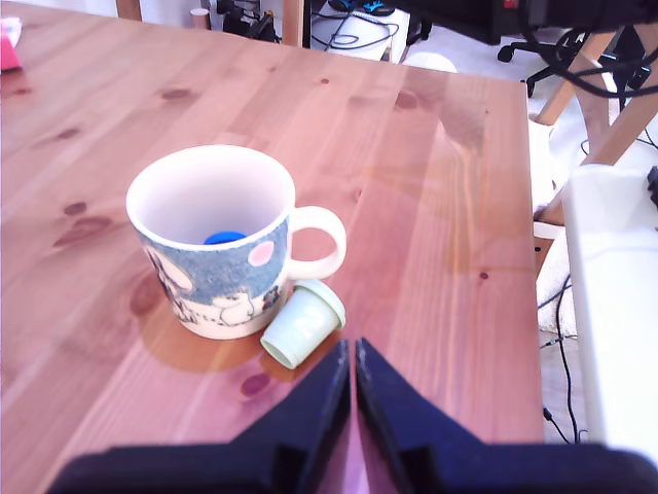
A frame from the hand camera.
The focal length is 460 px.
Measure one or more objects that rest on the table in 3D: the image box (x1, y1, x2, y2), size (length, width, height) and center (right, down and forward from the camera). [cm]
1. white blue mug: [126, 145, 346, 340]; [9.7, 8.0, 8.0]; [-5.3, -0.2, 26.8] cm

